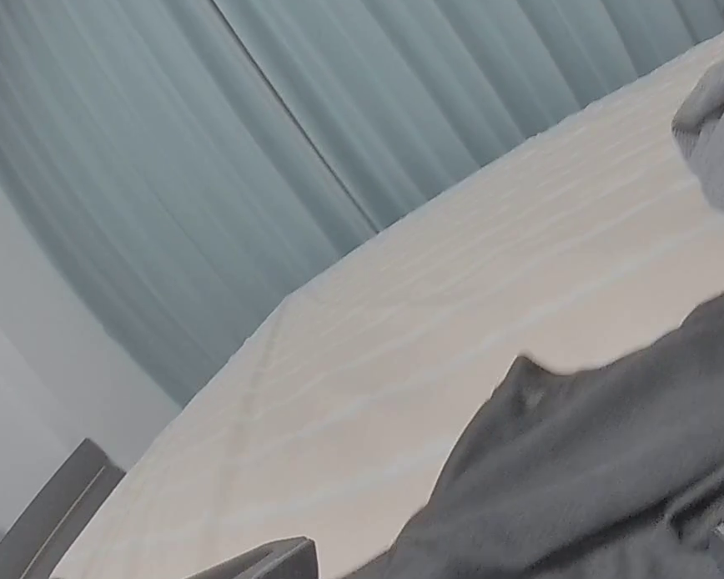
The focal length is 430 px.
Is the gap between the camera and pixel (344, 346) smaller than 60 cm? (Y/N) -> Y.
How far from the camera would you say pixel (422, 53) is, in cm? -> Its depth is about 123.5 cm.
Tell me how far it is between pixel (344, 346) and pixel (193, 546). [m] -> roughly 0.239 m
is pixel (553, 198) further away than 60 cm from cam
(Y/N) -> N.
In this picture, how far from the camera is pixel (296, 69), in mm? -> 1390 mm from the camera.
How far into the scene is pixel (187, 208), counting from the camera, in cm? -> 178.6 cm, roughly.
